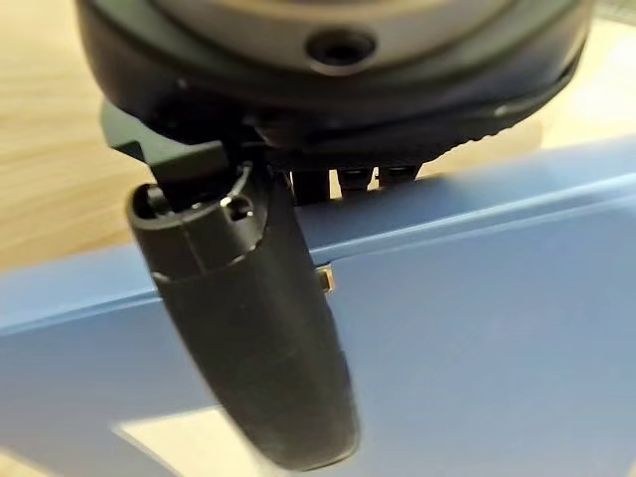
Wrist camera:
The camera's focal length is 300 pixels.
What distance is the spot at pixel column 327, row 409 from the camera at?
9.0cm
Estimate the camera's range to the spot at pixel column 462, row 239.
8.8cm
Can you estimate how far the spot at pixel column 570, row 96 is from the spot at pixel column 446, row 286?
14.5cm
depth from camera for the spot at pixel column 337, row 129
6.4cm
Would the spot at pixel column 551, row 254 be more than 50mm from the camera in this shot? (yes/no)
Yes
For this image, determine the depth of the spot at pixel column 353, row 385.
10.3cm
